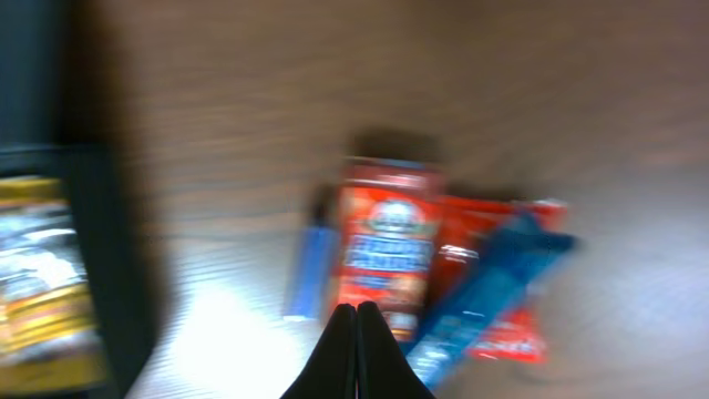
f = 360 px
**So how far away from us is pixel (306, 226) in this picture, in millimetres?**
310 millimeters

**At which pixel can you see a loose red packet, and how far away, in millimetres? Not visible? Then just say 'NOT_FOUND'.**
(387, 249), 279 millimeters

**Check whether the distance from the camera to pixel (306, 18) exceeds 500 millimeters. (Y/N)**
N

